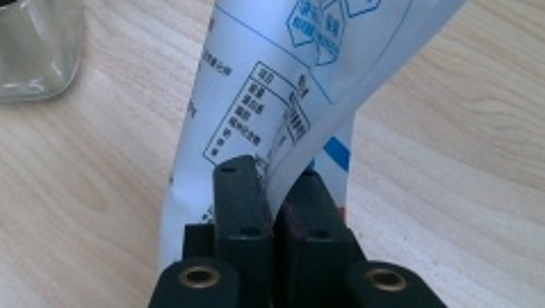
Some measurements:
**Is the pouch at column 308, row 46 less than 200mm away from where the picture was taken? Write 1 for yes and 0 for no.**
1

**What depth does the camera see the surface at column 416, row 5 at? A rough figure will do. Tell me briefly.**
Somewhere near 80mm.

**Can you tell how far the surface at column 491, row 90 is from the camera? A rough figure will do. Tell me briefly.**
The camera is 251mm from the surface at column 491, row 90.

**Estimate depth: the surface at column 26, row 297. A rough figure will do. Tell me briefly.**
About 184mm from the camera.

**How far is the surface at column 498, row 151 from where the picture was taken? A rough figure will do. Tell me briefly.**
It's 239mm away.

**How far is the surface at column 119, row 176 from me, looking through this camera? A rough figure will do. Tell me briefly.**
About 209mm.

